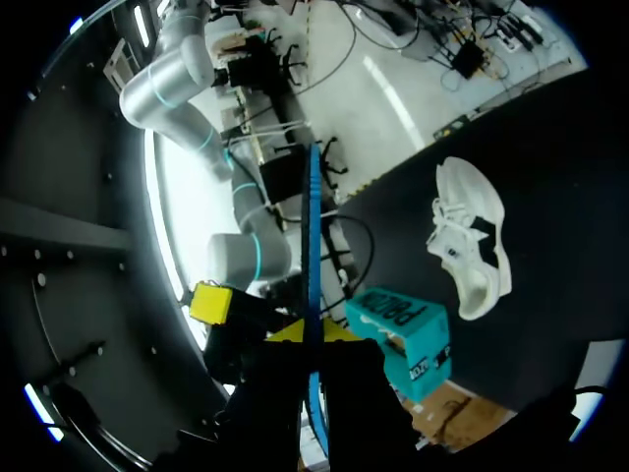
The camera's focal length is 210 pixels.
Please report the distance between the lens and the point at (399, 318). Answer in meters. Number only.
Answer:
0.52
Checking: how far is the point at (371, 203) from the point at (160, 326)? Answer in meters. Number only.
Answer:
3.28
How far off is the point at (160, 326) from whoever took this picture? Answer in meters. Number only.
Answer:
2.27
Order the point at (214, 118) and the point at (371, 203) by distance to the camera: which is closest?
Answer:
point at (371, 203)
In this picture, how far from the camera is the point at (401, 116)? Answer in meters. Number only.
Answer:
1.18
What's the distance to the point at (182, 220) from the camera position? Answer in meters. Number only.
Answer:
2.78
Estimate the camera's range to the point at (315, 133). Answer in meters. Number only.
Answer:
2.45
